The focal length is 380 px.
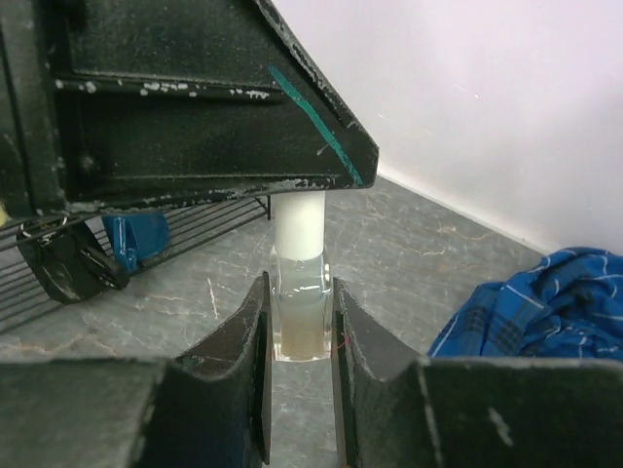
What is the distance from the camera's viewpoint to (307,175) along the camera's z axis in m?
0.10

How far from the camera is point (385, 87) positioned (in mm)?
655

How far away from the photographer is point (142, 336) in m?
0.49

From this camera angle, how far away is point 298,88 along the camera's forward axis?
91mm

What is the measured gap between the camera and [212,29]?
7.8 centimetres

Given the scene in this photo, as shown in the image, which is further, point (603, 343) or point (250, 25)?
point (603, 343)

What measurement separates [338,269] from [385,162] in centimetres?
27.2

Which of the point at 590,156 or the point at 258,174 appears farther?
the point at 590,156

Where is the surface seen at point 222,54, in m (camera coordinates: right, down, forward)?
(-0.019, -0.038, 0.080)

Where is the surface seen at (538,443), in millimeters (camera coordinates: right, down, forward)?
(21, 19, 35)

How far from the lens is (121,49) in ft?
0.23

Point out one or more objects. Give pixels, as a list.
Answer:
- small clear bottle (300, 323)

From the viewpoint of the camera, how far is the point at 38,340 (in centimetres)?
47.0

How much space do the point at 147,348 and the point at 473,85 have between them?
0.59 meters

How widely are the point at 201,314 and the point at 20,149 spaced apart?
479 mm

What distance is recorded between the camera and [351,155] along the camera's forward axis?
10.4 cm

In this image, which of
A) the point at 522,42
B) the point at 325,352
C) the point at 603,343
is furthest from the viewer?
the point at 522,42

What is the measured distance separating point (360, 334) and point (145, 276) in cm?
52.0
